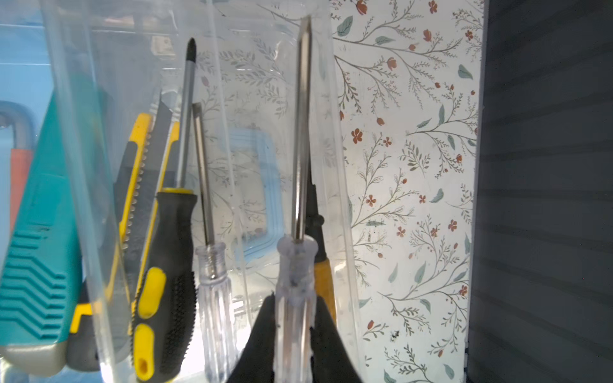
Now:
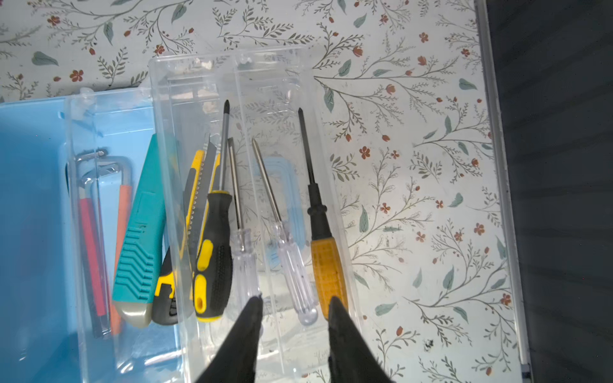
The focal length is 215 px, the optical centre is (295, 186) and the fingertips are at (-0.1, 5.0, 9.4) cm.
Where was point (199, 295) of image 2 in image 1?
[142, 355]
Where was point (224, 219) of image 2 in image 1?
[184, 233]
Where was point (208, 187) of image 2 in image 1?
[157, 173]
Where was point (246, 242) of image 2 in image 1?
[219, 267]
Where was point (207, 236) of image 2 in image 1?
[156, 261]
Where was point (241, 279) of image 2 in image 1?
[211, 316]
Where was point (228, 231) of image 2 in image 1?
[191, 248]
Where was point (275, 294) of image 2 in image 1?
[249, 295]
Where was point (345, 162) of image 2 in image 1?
[335, 145]
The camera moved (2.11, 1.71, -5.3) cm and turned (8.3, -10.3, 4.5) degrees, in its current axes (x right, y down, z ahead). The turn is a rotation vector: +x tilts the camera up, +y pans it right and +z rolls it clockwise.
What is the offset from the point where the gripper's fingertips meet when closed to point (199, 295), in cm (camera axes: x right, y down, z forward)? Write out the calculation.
Match in image 1: (142, 355)
Lens distortion: small
Without the rotation = (142, 355) rotated by (-8.3, 10.3, -4.5) degrees = (193, 401)
Disparity in y = 401 - 295 = 106 px
Pixels from centre = 401 - 186 = 215 px
Depth = (focal length * move down - pixels from centre * move ahead) / disparity = (215 * 1.71 - 215 * (-5.3)) / 106 = (367.65 - (-1139.5)) / 106 = 1507.15 / 106 = 14.2 cm
Right of the camera ≈ -6.3 cm
Down from the camera ≈ 6.8 cm
From the fingertips = (right, down, depth) - fingertips = (-6.3, 6.8, 14.2) - (-0.1, 5.0, 9.4) = (-6.2, 1.8, 4.8) cm
Between the fingers? no
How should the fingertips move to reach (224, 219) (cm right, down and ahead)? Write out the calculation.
Match in image 1: (184, 233)
Lens distortion: small
Without the rotation = (184, 233) rotated by (-8.3, 10.3, -4.5) degrees = (231, 269)
Disparity in y = 269 - 219 = 50 px
Pixels from centre = 269 - 186 = 83 px
Depth = (focal length * move down - pixels from centre * move ahead) / disparity = (215 * 1.71 - 83 * (-5.3)) / 50 = (367.65 - (-439.9)) / 50 = 807.55 / 50 = 16.2 cm
Right of the camera ≈ -5.4 cm
Down from the camera ≈ 2.3 cm
From the fingertips = (right, down, depth) - fingertips = (-5.4, 2.3, 16.2) - (-0.1, 5.0, 9.4) = (-5.3, -2.7, 6.8) cm
Between the fingers? no
